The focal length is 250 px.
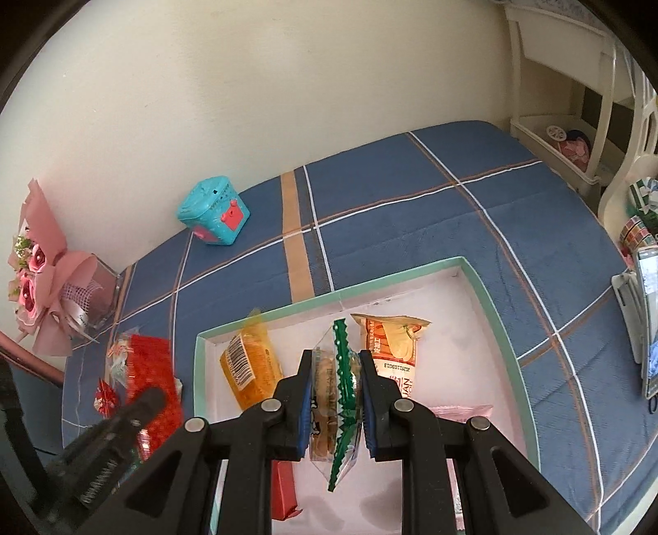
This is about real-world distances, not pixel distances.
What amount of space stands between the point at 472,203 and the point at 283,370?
0.294 meters

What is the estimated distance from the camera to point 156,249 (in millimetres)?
454

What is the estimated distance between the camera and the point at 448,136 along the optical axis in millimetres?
354

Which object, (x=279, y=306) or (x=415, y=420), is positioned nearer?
(x=415, y=420)

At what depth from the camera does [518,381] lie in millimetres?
148

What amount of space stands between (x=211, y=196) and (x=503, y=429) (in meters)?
0.426

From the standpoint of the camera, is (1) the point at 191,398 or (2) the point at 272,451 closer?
(2) the point at 272,451

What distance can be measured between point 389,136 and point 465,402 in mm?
429

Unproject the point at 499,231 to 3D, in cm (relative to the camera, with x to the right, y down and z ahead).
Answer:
(19.2, -6.6, 24.0)

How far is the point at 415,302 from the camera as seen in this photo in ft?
0.765

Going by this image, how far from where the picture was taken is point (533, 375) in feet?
0.539

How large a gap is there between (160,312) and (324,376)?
1.197 ft

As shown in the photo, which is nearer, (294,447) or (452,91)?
(294,447)

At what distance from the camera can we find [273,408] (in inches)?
2.86

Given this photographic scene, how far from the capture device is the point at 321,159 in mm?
407

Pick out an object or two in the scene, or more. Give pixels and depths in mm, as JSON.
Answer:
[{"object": "red packet", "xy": [284, 490], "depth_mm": 160}, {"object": "pink packet", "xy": [465, 412], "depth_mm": 156}, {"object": "orange-yellow packet", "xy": [251, 371], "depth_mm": 192}]

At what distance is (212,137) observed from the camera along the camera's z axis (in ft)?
1.073

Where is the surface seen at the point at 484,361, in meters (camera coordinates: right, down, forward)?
(0.132, 0.063, 0.187)
